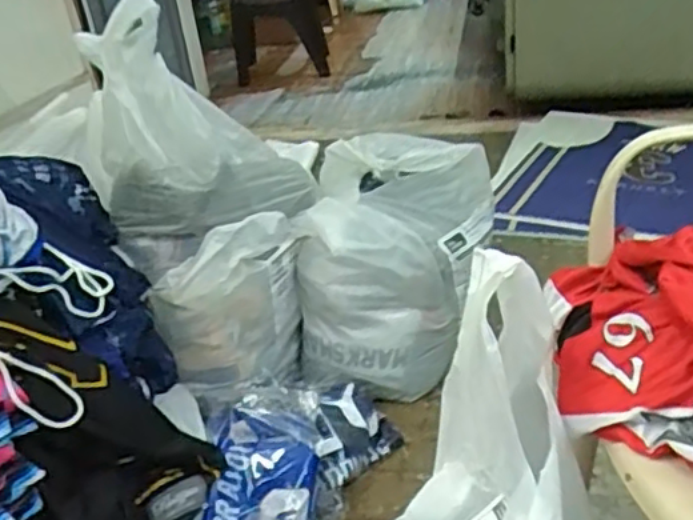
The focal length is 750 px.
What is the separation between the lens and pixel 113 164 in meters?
1.378

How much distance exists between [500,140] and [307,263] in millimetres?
1366

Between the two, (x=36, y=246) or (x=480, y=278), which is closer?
(x=480, y=278)

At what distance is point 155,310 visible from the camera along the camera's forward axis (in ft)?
4.192

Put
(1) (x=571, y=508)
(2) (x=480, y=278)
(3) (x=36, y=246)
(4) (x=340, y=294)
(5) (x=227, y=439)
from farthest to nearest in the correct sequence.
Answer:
(4) (x=340, y=294)
(5) (x=227, y=439)
(3) (x=36, y=246)
(1) (x=571, y=508)
(2) (x=480, y=278)

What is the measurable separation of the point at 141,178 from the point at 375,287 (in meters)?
0.456

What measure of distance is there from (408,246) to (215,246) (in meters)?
0.370

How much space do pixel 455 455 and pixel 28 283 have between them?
634 millimetres

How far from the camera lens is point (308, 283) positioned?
4.674 feet

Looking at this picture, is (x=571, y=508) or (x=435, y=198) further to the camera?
(x=435, y=198)

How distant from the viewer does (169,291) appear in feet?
4.228

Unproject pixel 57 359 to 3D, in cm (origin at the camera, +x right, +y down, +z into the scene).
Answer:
(-38.9, 13.4, 103.8)

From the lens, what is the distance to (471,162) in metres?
1.519

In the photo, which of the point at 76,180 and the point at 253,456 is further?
the point at 76,180

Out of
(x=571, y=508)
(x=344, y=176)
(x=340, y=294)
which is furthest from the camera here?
(x=344, y=176)

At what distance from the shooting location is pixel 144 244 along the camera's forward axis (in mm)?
1338

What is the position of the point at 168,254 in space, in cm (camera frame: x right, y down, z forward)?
(-31.2, -1.1, 134.2)

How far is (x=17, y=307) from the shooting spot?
104.6cm

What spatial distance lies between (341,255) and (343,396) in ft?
0.848

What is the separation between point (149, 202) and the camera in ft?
4.220

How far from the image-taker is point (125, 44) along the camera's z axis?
4.275 feet

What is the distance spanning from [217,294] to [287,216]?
24.6 centimetres

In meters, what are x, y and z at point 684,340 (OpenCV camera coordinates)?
(0.337, 0.080, 0.730)
